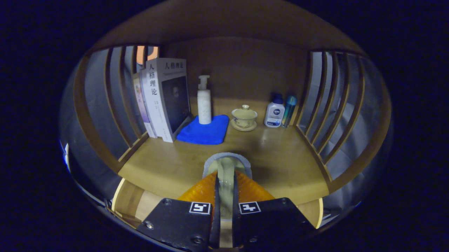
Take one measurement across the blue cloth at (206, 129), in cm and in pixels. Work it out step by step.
Real size ≈ 13.5 cm
Edges: (181, 129), (226, 129)
Size in pixels = 226 − 181 = 45 px
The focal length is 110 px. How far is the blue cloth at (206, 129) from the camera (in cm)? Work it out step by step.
Distance = focal length × real size ÷ size in pixels = 110 × 13.5 ÷ 45 = 33.0 cm
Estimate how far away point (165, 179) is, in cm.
19.3
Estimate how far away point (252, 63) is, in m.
0.296
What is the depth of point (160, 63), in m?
0.180
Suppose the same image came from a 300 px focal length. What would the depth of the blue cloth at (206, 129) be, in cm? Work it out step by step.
Distance = focal length × real size ÷ size in pixels = 300 × 13.5 ÷ 45 = 90.0 cm
